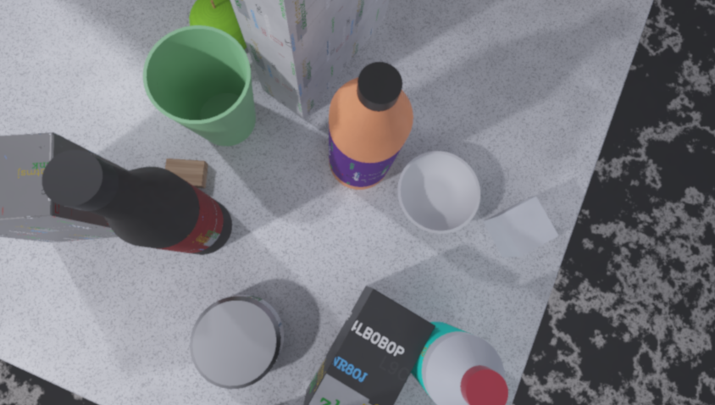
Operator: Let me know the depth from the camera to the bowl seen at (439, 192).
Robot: 46.3 centimetres.
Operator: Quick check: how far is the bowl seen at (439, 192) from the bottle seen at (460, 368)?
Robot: 20.4 centimetres.
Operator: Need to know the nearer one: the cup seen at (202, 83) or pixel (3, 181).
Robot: Pixel (3, 181).
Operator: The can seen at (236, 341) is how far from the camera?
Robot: 39.4 centimetres.
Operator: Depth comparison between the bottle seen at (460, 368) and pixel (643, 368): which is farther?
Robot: Pixel (643, 368).
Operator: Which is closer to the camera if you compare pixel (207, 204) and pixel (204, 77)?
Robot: Pixel (207, 204).
